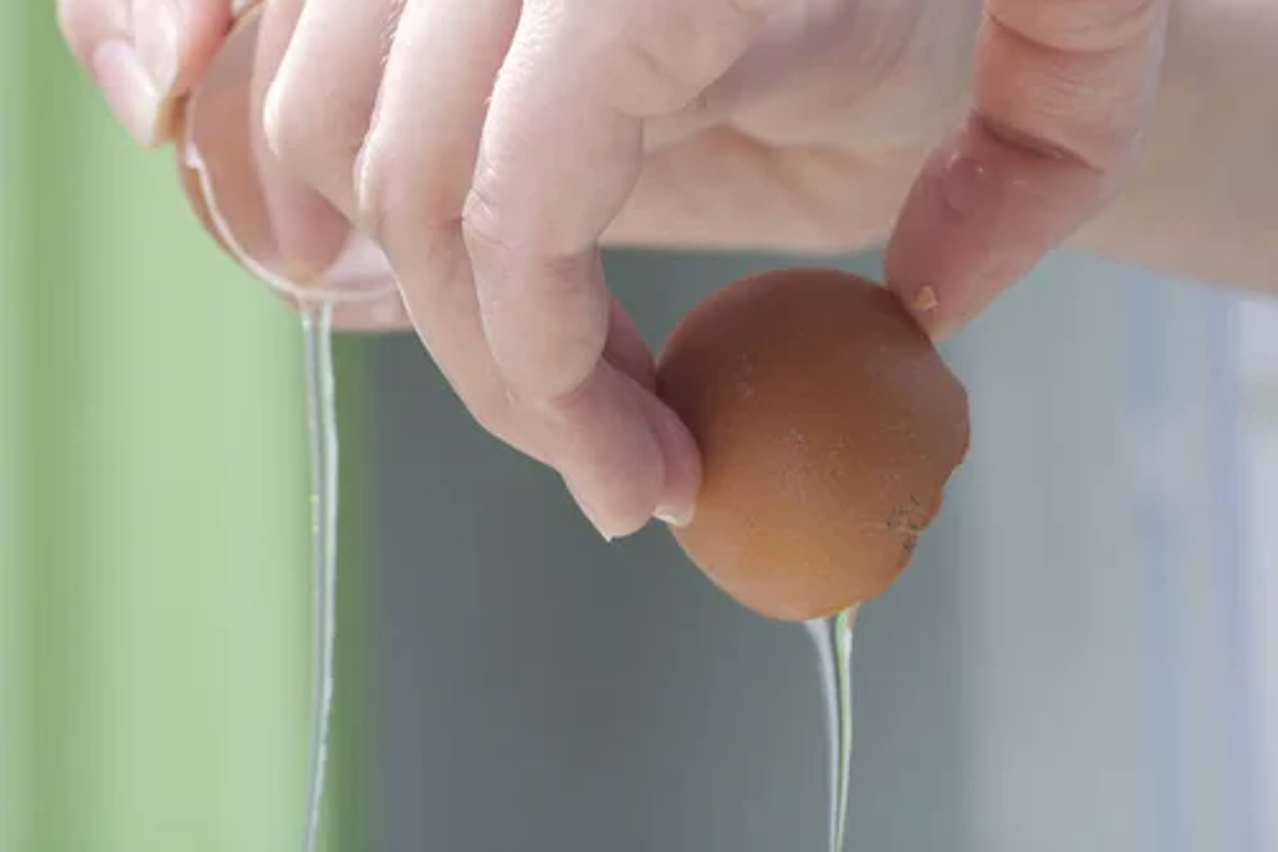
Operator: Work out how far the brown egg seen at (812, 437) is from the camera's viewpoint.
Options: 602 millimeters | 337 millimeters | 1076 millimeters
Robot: 337 millimeters
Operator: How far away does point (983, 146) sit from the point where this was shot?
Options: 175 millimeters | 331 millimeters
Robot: 331 millimeters
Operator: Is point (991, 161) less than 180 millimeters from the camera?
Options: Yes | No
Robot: No
